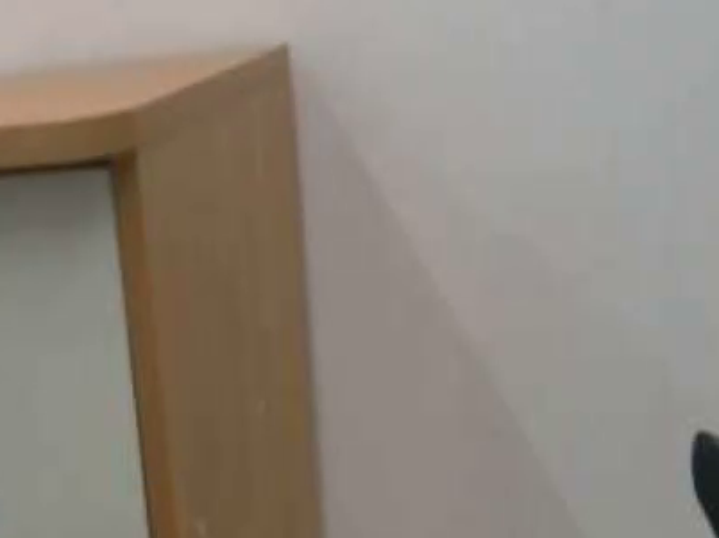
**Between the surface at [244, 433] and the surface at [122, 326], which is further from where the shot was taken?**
surface at [244, 433]

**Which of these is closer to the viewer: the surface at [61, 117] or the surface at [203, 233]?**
surface at [61, 117]

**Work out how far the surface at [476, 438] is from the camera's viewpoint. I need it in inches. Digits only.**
27.5

